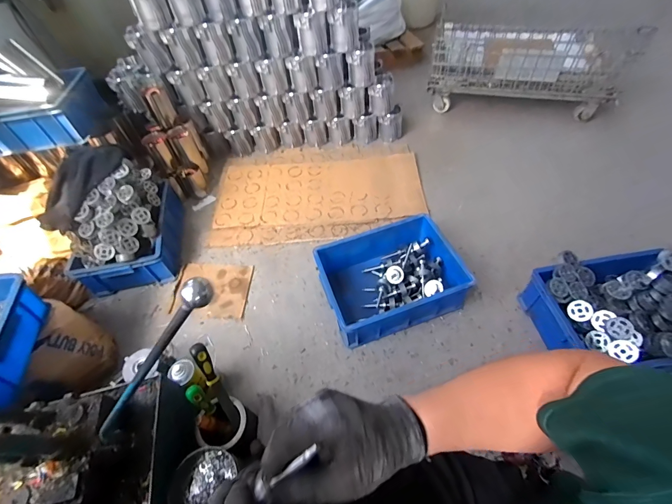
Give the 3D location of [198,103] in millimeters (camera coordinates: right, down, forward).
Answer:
(-571, -619, 1346)

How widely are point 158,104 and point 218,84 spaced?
0.24m

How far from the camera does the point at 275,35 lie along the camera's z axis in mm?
1185

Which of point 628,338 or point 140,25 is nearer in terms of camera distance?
point 628,338

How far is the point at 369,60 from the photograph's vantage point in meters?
1.27

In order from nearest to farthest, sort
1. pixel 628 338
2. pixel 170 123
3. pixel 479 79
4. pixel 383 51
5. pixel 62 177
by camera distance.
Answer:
pixel 628 338
pixel 62 177
pixel 170 123
pixel 479 79
pixel 383 51

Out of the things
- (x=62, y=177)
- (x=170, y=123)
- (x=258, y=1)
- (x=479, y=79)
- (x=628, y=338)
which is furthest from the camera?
(x=479, y=79)

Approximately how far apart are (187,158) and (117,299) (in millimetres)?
595

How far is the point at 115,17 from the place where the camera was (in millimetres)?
2075

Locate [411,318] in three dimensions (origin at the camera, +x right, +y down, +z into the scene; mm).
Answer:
(224, 197, 956)

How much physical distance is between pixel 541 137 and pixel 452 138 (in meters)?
0.45

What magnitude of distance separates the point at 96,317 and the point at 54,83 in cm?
81.4

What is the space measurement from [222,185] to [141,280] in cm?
51.9

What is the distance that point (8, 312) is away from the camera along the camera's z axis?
2.383 ft

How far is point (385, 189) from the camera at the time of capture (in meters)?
1.32

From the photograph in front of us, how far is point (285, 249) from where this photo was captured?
1.19 m

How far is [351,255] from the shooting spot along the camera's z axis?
1.04 metres

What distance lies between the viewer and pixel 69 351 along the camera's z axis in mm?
849

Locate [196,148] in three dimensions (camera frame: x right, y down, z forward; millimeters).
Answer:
(-577, -430, 1340)

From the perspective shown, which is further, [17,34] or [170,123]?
[17,34]

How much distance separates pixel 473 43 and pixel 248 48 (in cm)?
93.5

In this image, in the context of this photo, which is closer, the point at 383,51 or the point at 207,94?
the point at 207,94

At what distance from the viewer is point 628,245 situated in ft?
4.08
